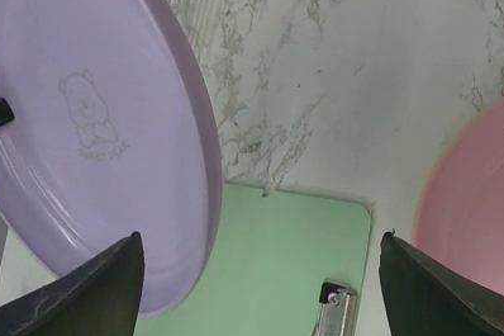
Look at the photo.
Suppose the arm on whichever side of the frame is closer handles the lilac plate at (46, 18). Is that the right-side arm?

no

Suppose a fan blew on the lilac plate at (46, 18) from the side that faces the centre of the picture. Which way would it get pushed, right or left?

left

